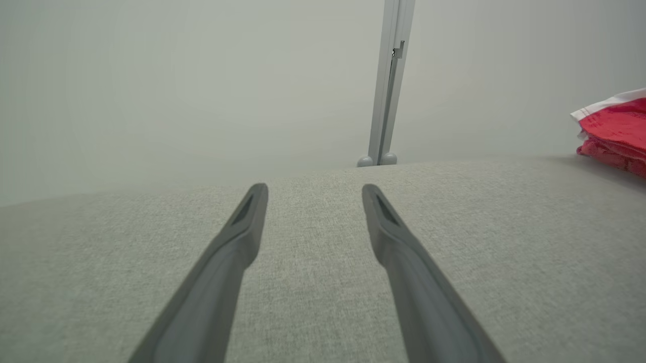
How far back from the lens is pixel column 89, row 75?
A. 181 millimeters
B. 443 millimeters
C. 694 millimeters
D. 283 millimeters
B
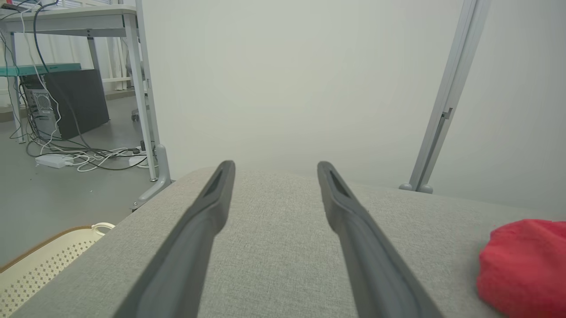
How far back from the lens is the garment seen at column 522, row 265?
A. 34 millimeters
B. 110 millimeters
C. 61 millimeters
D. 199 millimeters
D
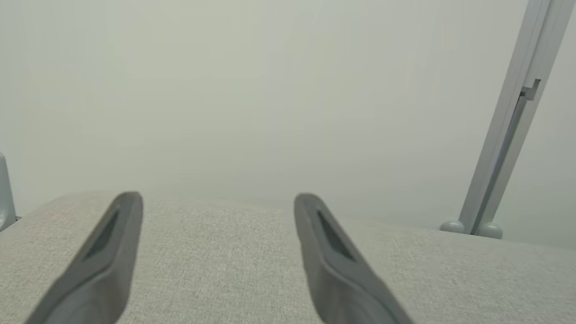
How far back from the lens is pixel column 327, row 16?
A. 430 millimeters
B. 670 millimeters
B
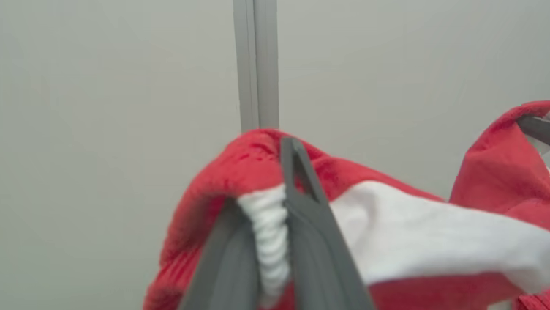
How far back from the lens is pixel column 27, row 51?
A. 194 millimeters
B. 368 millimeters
B
